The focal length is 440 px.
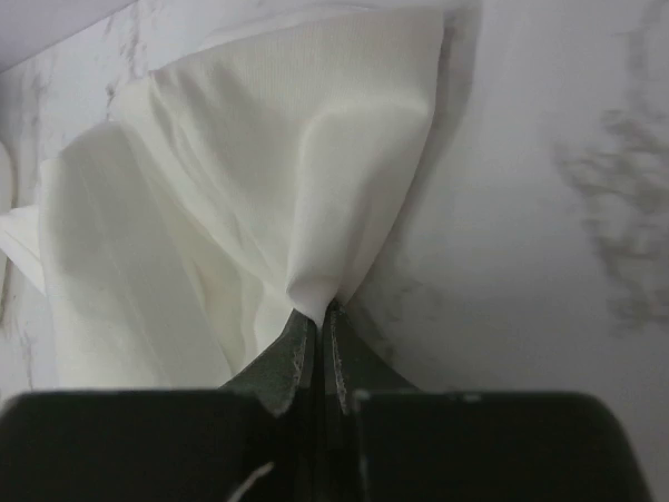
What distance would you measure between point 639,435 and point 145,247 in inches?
7.06

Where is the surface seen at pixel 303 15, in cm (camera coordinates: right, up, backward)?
(-1.2, 8.9, -16.2)

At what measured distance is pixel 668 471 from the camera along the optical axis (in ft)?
0.318

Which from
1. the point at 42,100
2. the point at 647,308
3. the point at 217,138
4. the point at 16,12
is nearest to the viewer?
the point at 647,308

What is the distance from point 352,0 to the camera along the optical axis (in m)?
0.152

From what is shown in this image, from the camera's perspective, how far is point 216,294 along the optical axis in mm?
178

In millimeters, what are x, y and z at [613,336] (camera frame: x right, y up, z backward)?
(66, -20, -103)

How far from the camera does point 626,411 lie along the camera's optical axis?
0.102 m

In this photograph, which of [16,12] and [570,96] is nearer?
[570,96]

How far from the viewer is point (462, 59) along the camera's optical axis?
127mm

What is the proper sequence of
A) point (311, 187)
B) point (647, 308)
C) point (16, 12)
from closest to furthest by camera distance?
point (647, 308), point (311, 187), point (16, 12)

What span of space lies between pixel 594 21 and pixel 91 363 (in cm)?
20.5

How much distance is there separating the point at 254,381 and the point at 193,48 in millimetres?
189

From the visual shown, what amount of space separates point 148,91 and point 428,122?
0.115 meters

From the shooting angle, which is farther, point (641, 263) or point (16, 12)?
point (16, 12)

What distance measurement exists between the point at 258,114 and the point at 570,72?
9.9cm

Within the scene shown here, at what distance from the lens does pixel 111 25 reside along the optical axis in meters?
0.267

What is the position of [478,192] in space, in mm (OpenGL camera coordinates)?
(41, 17, -124)

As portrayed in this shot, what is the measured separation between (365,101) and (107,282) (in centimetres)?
13.0

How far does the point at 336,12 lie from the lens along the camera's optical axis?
0.153m

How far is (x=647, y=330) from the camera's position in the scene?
9.9cm

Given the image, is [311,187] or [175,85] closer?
[311,187]

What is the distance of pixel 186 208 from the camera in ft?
0.594
